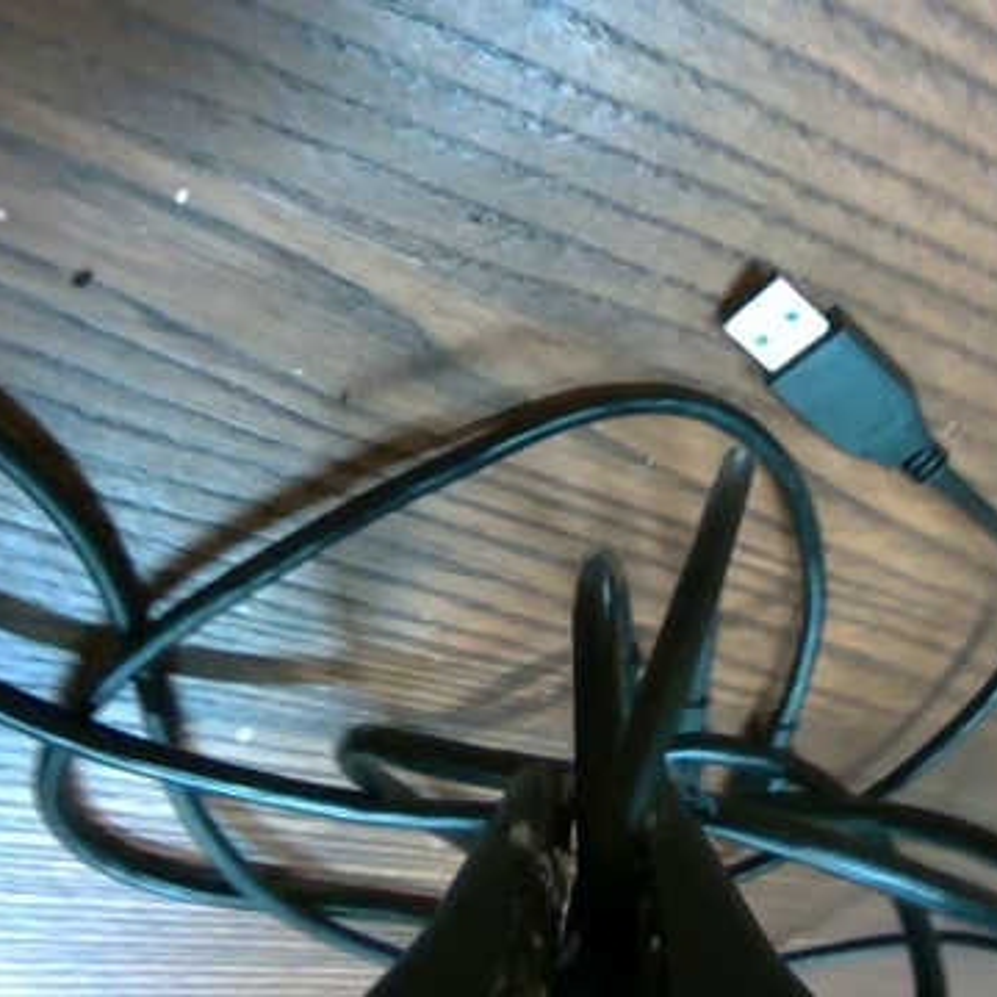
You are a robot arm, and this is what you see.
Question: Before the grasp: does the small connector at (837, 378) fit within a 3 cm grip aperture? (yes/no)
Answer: Yes.

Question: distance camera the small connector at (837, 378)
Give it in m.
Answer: 0.147 m.

